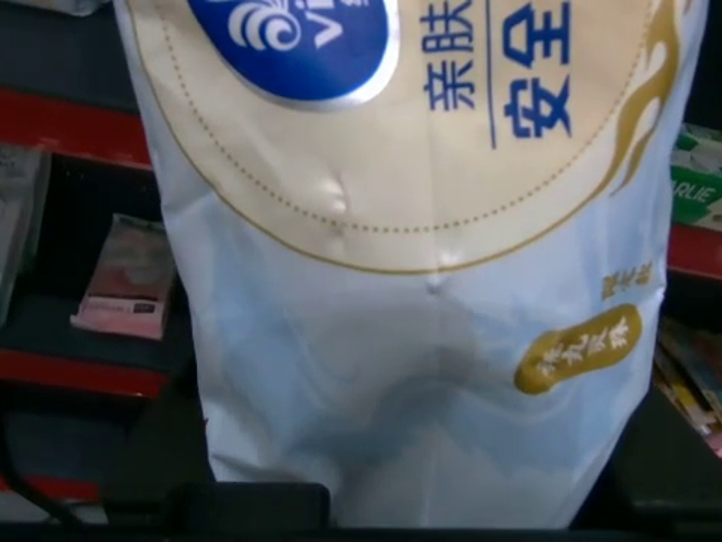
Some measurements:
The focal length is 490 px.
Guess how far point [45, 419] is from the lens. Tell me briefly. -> The distance from the camera to point [45, 419] is 96.1cm.
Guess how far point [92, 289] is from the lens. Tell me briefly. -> The distance from the camera to point [92, 289] is 68.7cm.
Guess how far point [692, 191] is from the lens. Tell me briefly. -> The distance from the camera to point [692, 191] is 41.6cm.
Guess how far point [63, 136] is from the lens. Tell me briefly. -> The distance from the camera to point [63, 136] is 36.2cm.
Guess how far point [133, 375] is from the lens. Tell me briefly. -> The distance from the camera to point [133, 375] is 66.8cm.
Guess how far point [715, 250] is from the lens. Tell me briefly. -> The distance from the camera to point [715, 250] is 44.8cm.
